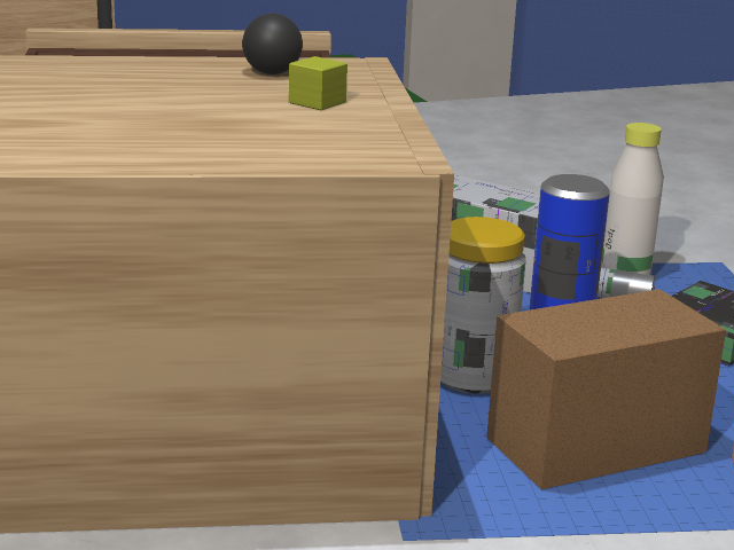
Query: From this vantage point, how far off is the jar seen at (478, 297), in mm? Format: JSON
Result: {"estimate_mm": 914}
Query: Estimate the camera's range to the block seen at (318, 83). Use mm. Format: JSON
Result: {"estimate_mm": 819}
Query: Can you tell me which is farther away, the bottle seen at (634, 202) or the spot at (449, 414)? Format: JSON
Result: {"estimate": "bottle seen at (634, 202)"}
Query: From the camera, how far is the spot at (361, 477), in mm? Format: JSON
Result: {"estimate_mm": 776}
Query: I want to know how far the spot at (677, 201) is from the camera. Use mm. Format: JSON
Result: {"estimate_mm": 1380}
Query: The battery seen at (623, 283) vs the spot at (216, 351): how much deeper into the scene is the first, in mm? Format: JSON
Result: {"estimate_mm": 375}
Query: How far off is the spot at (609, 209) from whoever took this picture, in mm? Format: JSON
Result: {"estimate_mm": 1143}
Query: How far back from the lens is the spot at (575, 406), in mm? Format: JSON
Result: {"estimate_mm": 815}
